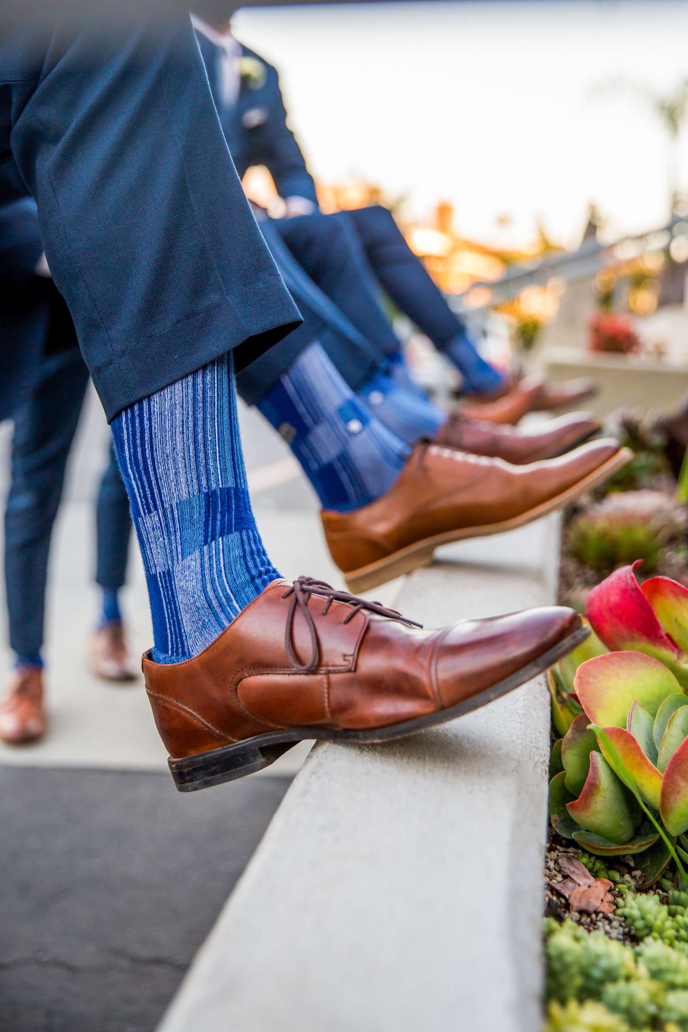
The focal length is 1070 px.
How far do you reckon the leather sole at (289,738) is from the brown leather dress shoe at (335,676)?
A: 6 cm B: 13 cm
Answer:
A
Compute the depth of the brown leather dress shoe at (335,676) in camera coordinates.
A: 233 cm B: 69 cm C: 428 cm D: 127 cm
Answer:
B
The brown leather dress shoe at (335,676) — how wide is it in reality?
A: 10 cm B: 6 cm
Answer:
A
